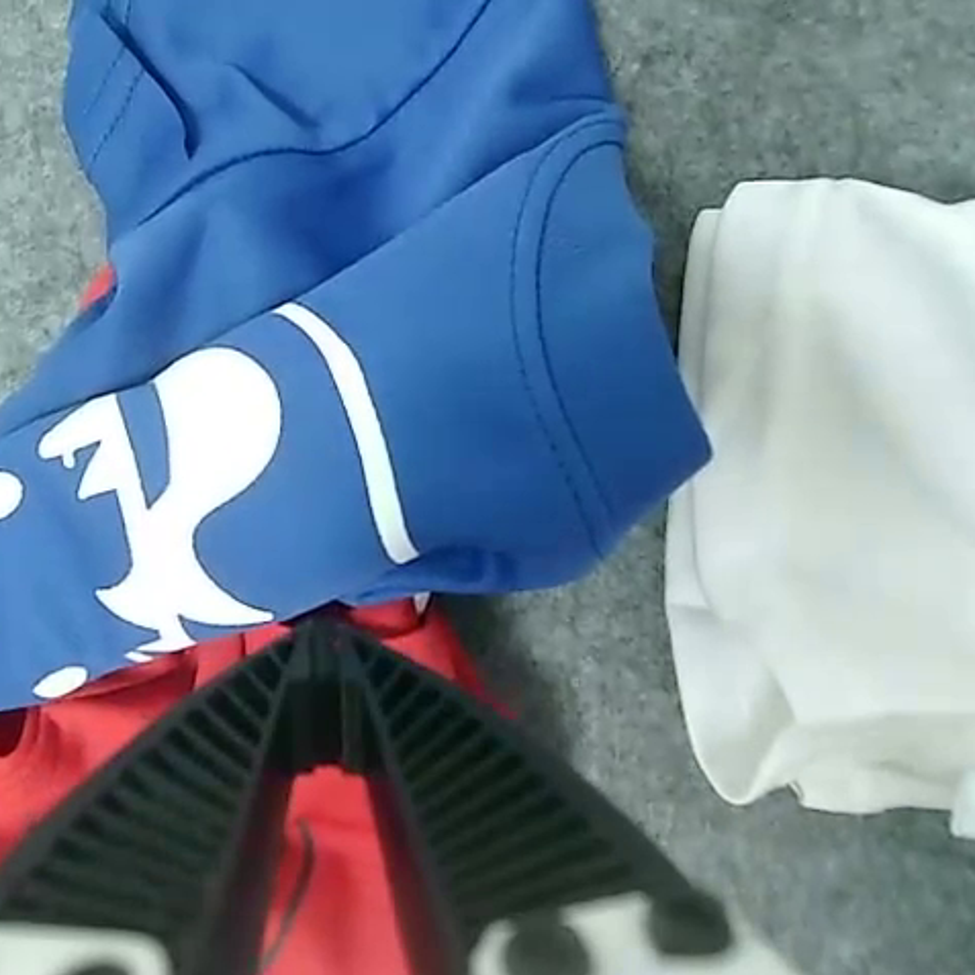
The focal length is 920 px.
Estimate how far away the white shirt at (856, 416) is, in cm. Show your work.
Physical size: about 13.0 cm
Endpoints: (856, 180), (856, 814)
Size in pixels = 814 - 180 = 634 px
Depth = focal length * physical size / size in pixels = 920 * 13.0 / 634 = 18.9 cm
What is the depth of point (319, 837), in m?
0.207
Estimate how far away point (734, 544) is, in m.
0.194
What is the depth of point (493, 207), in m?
0.169
